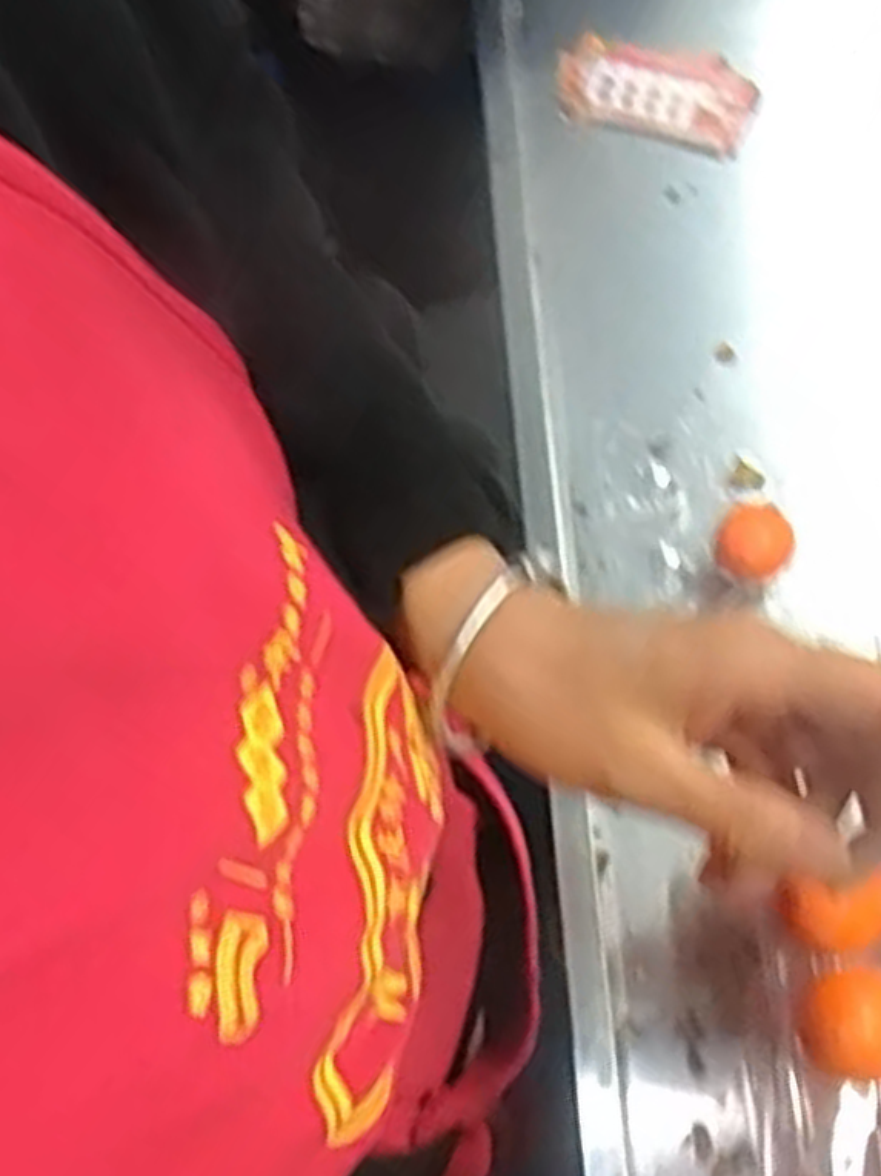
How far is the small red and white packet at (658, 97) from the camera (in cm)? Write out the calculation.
Opposite edges: (558, 62), (755, 117)
Actual span ≈ 12.2 cm
Span in the image = √((755 − 558)² + (117 − 62)²) = 205 px
Focal length ≈ 1190 px
Distance = focal length × actual span ÷ span in the image = 1190 × 12.2 ÷ 205 = 70.8 cm
